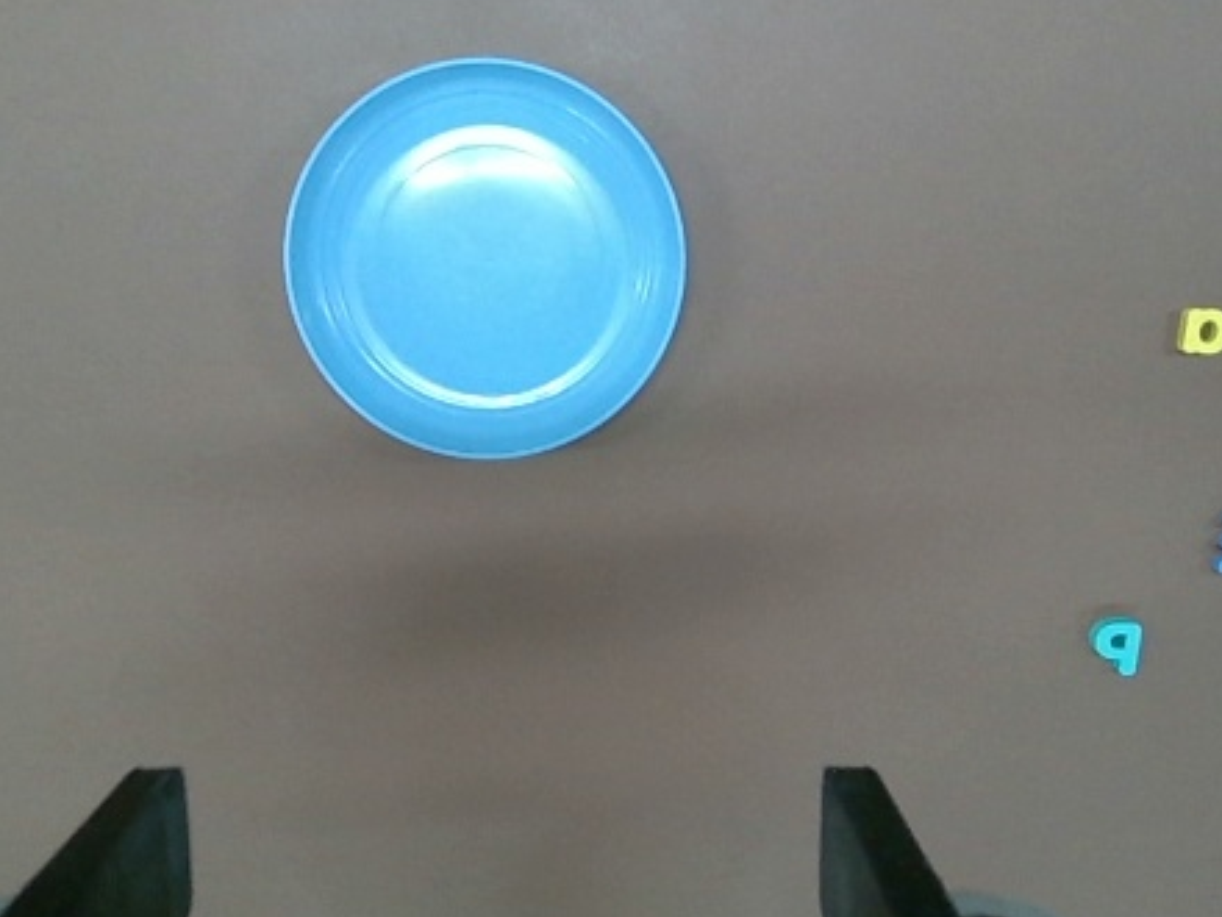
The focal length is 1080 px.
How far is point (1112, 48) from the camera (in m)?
0.543
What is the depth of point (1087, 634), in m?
0.599
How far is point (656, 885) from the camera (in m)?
0.618
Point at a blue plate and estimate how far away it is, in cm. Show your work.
Location: (484, 245)
Opposite edges: (284, 258), (684, 258)
Size in pixels = 684 - 284 = 400 px
Physical size ≈ 19.8 cm
Depth = focal length * physical size / size in pixels = 1080 * 19.8 / 400 = 53.5 cm
